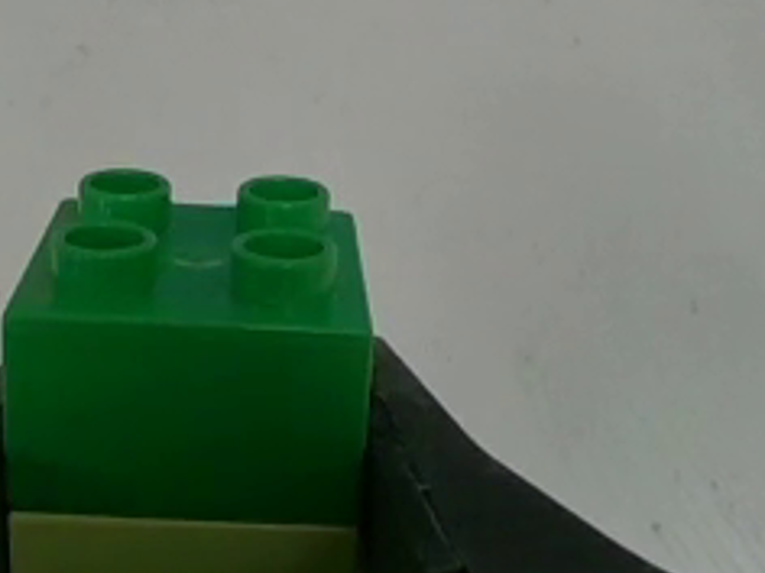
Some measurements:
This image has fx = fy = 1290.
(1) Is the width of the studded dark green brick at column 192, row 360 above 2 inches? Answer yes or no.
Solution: No
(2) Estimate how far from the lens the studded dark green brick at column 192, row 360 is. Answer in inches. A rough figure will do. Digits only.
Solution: 4
